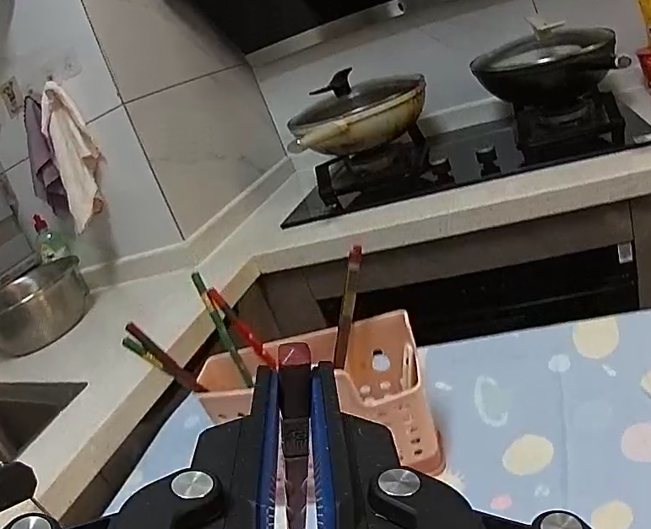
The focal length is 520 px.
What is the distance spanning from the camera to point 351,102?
1.029 meters

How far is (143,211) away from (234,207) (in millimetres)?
234

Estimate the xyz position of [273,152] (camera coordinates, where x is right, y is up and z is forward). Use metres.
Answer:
(-0.145, 0.314, 1.440)

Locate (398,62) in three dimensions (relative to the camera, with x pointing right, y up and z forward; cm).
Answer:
(19.4, 52.4, 129.0)

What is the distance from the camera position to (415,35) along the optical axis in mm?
1241

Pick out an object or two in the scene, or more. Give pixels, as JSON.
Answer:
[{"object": "holder", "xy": [379, 396]}, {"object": "dark red chopstick", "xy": [295, 362]}]

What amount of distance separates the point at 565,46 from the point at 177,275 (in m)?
0.874

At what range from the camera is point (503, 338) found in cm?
54.0

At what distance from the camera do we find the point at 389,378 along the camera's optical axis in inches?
18.16

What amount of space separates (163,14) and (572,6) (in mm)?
991

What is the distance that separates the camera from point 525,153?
0.927 meters

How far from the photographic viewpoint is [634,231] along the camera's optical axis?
0.749m

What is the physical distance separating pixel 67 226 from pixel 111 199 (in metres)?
0.163

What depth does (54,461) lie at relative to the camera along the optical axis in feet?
1.771

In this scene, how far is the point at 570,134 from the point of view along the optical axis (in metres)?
0.913

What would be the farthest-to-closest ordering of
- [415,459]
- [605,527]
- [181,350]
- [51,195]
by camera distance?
[51,195], [181,350], [415,459], [605,527]

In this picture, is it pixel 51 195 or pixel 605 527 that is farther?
pixel 51 195

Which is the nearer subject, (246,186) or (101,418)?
(101,418)
